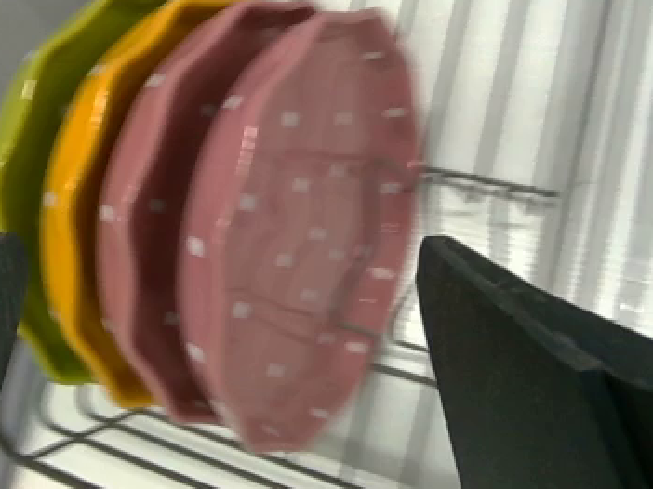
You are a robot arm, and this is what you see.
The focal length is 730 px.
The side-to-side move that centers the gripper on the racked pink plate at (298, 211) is 0.027 m to the right.
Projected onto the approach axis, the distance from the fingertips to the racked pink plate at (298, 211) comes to 0.105 m.
